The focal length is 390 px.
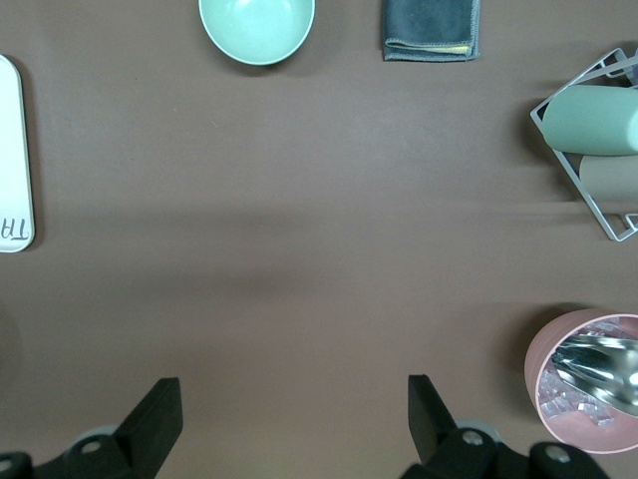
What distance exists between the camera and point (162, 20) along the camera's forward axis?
0.50 metres

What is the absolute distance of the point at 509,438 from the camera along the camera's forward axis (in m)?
0.61

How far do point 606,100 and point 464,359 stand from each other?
15.18 inches

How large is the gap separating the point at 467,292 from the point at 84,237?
561 mm

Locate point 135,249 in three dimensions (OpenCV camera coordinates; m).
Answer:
(-0.268, 0.013, 0.553)

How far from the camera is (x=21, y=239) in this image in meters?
0.55

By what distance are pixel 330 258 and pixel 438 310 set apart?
17.8 centimetres

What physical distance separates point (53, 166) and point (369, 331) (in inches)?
19.95

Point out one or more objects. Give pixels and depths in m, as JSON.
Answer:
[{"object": "folded grey cloth", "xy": [431, 29], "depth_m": 0.489}, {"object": "mint-green bowl", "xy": [256, 29], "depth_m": 0.490}]

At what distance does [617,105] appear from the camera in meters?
0.39

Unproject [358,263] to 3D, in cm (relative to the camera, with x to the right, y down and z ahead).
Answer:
(5.3, 3.3, 55.7)

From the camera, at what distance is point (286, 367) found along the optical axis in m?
0.59

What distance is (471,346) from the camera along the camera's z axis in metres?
0.58

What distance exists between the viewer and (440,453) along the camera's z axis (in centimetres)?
10.0

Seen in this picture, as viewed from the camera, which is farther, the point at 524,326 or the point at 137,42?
the point at 524,326

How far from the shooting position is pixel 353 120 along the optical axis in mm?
520

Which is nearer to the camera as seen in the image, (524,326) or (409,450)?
(524,326)

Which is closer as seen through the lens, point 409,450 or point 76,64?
point 76,64
